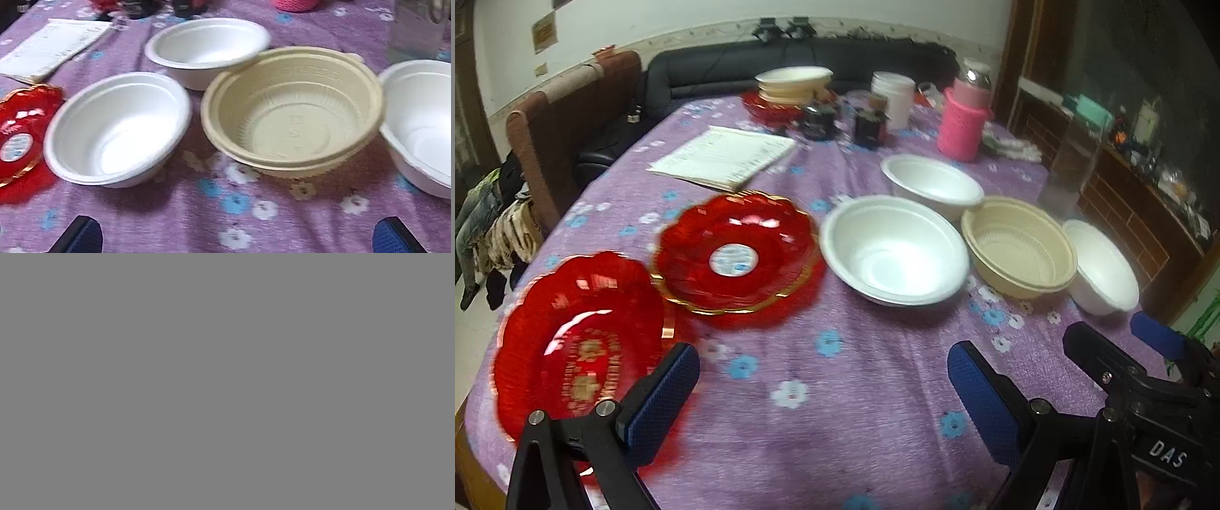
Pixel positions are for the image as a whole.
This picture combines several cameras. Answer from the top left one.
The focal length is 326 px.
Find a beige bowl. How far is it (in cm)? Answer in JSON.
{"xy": [292, 112], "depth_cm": 30.5}
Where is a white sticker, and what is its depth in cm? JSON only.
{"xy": [16, 149], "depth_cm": 30.7}
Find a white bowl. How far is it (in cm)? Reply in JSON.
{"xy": [117, 128], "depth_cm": 30.7}
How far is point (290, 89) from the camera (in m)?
0.311
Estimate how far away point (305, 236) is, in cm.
21.5
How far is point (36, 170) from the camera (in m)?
0.283
